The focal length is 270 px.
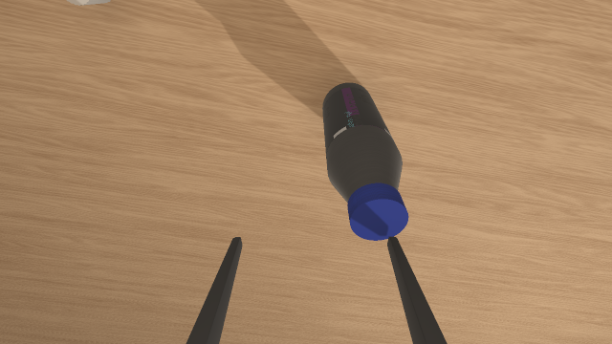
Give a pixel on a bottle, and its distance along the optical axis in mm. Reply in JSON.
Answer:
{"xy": [363, 162], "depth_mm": 156}

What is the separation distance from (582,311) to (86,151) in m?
0.79

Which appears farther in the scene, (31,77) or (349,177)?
(31,77)

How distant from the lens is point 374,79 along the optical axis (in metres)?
0.26

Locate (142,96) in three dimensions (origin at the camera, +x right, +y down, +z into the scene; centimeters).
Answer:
(-16.2, -7.5, 26.8)

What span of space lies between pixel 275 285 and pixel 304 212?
17.0 centimetres

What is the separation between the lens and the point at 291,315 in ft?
1.64

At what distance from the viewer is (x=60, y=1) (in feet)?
0.73

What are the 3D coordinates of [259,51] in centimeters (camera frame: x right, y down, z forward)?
(-4.1, -10.8, 24.2)

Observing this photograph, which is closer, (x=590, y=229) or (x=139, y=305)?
(x=590, y=229)

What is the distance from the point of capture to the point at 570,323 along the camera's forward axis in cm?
49.7

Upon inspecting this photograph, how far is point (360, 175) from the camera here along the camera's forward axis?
152 mm

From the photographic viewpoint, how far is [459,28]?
22.9 centimetres

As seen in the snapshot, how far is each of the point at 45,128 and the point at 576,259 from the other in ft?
2.30

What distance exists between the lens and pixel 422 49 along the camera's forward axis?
239mm

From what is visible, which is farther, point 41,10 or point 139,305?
point 139,305

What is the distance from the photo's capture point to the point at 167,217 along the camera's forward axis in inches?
14.28

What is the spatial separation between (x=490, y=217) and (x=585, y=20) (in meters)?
0.22
